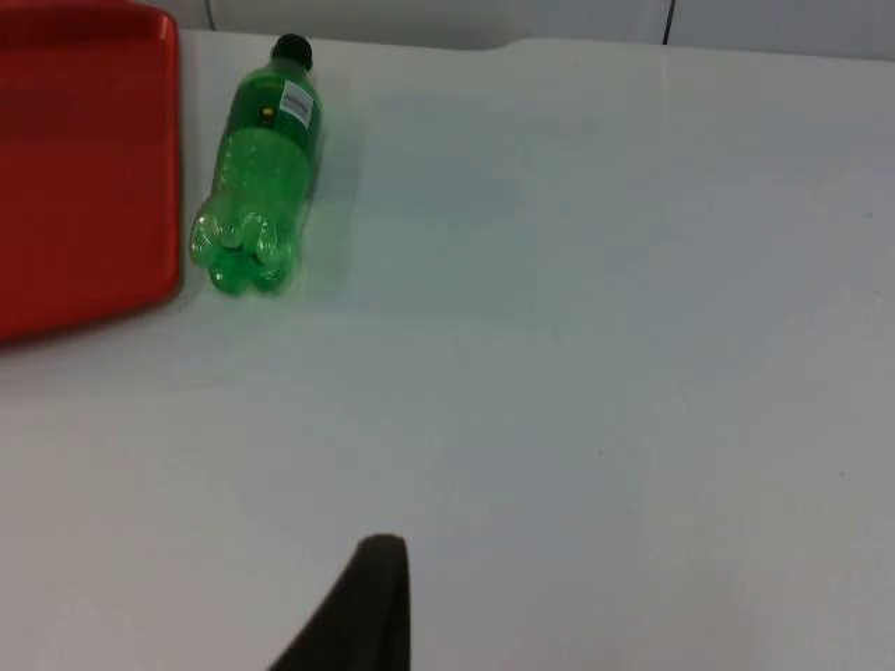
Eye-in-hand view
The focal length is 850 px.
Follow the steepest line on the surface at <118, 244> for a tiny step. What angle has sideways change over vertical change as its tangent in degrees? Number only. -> 89
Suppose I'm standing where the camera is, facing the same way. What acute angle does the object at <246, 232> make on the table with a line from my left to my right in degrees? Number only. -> 85
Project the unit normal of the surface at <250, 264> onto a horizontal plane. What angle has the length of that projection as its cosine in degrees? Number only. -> 7
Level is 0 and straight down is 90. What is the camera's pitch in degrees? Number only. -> 49
